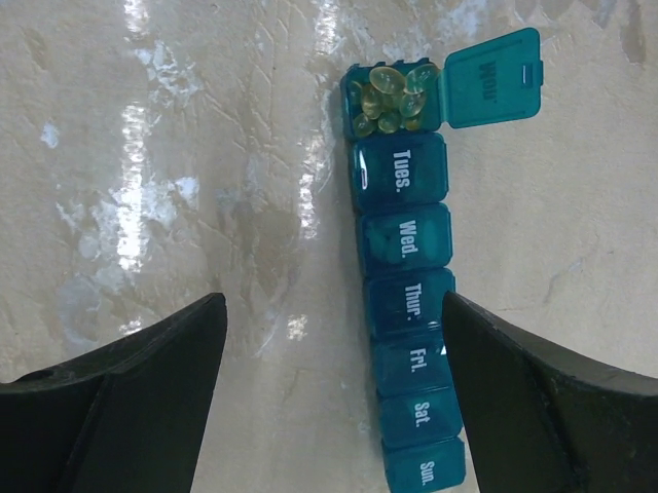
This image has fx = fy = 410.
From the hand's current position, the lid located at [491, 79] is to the right.
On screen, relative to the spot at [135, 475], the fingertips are higher.
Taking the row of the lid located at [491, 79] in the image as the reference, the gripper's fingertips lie below it.
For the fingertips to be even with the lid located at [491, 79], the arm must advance 5.7 cm.
